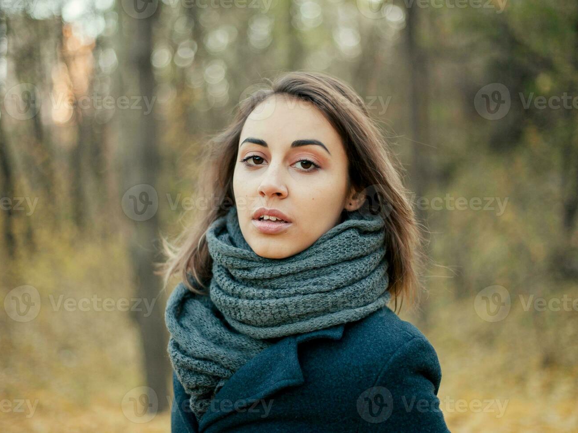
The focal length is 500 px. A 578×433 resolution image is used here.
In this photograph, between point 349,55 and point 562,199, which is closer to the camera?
point 562,199

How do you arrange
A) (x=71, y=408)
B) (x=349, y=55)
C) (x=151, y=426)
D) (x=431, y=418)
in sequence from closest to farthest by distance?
(x=431, y=418)
(x=151, y=426)
(x=71, y=408)
(x=349, y=55)

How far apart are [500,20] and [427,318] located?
16.8 feet

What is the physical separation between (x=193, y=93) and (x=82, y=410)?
438 centimetres

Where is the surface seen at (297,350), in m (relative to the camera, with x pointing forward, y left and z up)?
(1.70, -0.03, -0.45)

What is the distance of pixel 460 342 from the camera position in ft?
29.4

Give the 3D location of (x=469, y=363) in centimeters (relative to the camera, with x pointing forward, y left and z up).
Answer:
(798, -287, -234)

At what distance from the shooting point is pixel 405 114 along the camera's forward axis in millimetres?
8762

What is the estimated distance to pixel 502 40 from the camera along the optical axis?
7.18m

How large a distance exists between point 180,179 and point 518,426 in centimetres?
550

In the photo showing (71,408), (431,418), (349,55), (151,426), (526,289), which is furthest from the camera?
(349,55)

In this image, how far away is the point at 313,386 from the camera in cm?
163

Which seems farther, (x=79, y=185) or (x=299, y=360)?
(x=79, y=185)

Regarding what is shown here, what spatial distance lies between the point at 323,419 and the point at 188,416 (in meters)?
0.59

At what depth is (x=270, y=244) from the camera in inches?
68.5

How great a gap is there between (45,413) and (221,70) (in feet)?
17.0

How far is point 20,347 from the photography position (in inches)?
300

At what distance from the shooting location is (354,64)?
8.93m

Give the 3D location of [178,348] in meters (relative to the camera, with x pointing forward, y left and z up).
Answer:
(1.83, 0.40, -0.48)

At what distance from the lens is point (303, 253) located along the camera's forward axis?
174 centimetres

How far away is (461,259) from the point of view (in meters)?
9.59

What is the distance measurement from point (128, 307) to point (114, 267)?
174 centimetres
